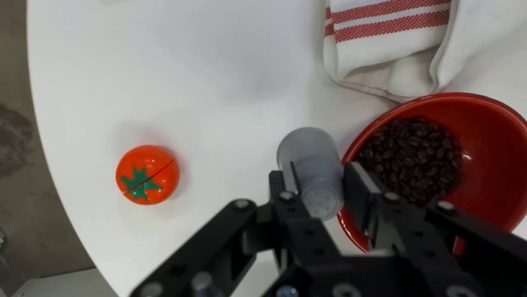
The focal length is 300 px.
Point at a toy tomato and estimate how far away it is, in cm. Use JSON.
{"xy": [147, 174], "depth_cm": 27.6}
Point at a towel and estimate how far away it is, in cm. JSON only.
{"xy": [401, 43], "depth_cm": 22.9}
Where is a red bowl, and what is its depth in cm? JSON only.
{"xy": [482, 122], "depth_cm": 24.8}
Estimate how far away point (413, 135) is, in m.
0.28
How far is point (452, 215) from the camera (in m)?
0.12
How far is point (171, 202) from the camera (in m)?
0.34
